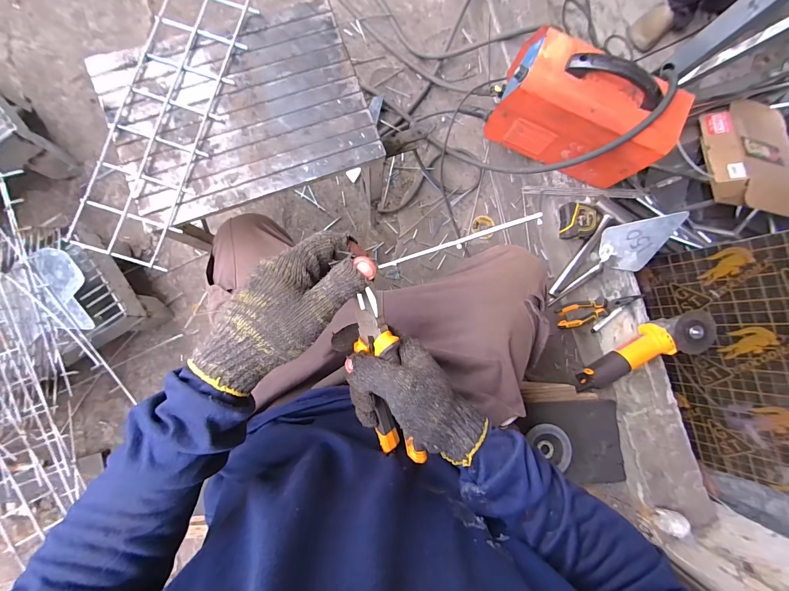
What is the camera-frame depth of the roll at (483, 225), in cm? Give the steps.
Edge pixels: (483, 215), (483, 239)
Actual span across the line of sight ≈ 6.4 cm
Apparent span = 239 − 215 = 24 px
Focal length ≈ 340 px
Depth = focal length × actual span / apparent span = 340 × 6.4 / 24 = 90.7 cm
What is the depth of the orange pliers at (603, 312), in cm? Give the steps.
Edge pixels: (555, 312), (643, 296)
Actual span across the line of sight ≈ 21.0 cm
Apparent span = √((643 − 555)² + (312 − 296)²) = 89 px
Depth = focal length × actual span / apparent span = 340 × 21.0 / 89 = 80.2 cm
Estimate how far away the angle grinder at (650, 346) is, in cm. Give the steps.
Edge pixels: (575, 375), (716, 326)
Actual span across the line of sight ≈ 33.7 cm
Apparent span = √((716 − 575)² + (375 − 326)²) = 149 px
Depth = focal length × actual span / apparent span = 340 × 33.7 / 149 = 76.9 cm
